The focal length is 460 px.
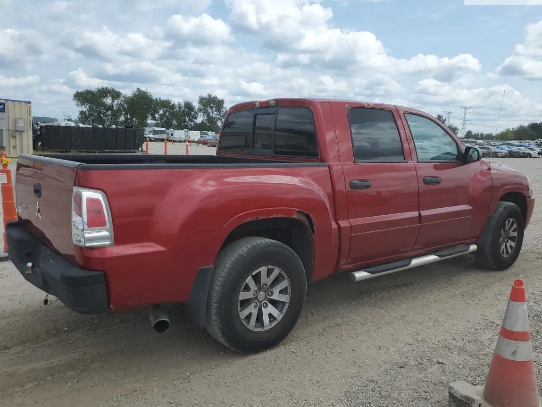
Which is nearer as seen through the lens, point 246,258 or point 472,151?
point 246,258

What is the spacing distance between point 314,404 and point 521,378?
47.9 inches

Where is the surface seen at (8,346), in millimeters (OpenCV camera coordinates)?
(-1990, 1081, 3471)

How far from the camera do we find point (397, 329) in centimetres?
389

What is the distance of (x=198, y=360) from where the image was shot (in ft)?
11.0

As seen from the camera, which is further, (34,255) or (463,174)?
(463,174)

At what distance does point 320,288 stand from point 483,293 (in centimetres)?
172

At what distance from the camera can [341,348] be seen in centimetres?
355

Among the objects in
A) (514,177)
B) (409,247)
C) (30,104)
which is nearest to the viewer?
(409,247)

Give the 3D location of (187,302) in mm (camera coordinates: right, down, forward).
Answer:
(-577, 679, 3147)

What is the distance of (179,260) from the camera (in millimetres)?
2958

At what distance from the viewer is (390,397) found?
288 centimetres

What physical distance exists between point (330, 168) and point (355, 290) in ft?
5.43

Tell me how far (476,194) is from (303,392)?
3237 mm

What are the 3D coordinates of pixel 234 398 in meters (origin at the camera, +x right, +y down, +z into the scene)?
(-0.23, 1.23, 2.88)

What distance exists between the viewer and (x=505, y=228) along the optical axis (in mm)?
5507

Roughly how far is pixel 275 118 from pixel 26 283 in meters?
3.11

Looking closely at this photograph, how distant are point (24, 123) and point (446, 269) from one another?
70.1ft

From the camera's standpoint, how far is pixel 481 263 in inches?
218

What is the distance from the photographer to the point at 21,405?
2.77 meters

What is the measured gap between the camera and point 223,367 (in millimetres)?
3253

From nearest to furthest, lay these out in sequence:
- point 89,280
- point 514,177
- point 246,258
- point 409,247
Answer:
point 89,280
point 246,258
point 409,247
point 514,177

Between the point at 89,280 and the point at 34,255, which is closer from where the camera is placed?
the point at 89,280
